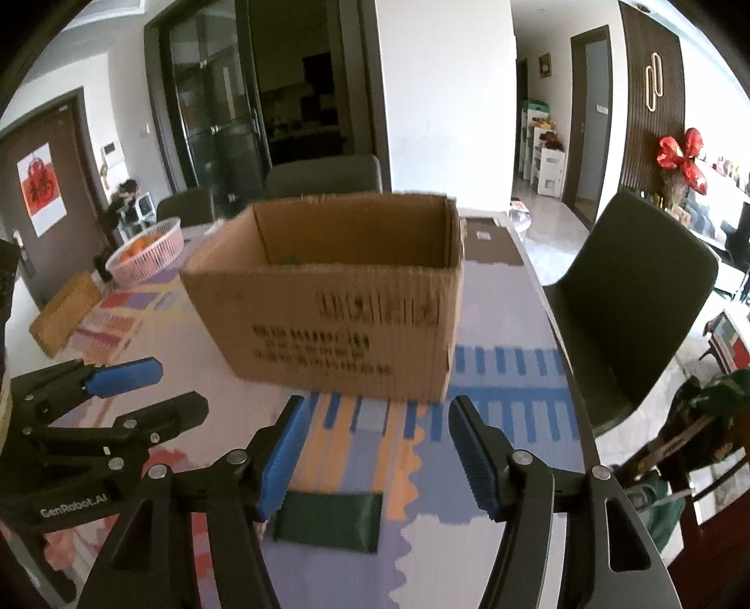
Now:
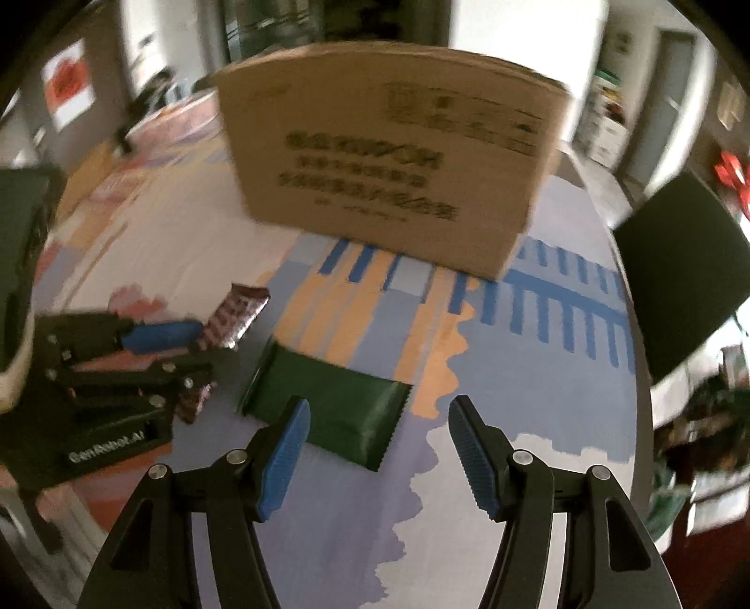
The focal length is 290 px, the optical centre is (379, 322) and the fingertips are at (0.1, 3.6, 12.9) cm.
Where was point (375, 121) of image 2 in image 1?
[314, 318]
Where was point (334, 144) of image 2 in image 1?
[289, 334]
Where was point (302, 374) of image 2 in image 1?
[306, 504]
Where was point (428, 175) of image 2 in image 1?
[364, 350]
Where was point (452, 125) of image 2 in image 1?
[371, 316]
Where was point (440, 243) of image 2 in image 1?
[388, 387]
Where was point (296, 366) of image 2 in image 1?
[301, 500]
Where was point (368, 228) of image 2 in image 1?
[331, 382]
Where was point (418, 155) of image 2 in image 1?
[352, 338]
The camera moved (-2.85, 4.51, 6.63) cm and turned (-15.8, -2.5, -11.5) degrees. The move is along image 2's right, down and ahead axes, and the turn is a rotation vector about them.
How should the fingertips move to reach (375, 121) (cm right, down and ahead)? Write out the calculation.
In image 1: (314, 318)
Lens distortion: too large to triangulate
Depth by eye ≈ 13.2 cm
Right of the camera ≈ -0.2 cm
Down from the camera ≈ -11.1 cm
From the fingertips = (right, down, depth) − fingertips = (-0.2, -11.1, 13.2) − (0.1, 3.6, 12.9) = (-0.3, -14.7, 0.3) cm
Would the fingertips close on that exact spot? no
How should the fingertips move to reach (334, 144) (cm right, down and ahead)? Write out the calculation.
In image 1: (289, 334)
Lens distortion: too large to triangulate
Depth by eye ≈ 15.4 cm
Right of the camera ≈ -2.8 cm
Down from the camera ≈ -11.1 cm
From the fingertips = (right, down, depth) − fingertips = (-2.8, -11.1, 15.4) − (0.1, 3.6, 12.9) = (-2.9, -14.7, 2.5) cm
Would the fingertips close on that exact spot? no
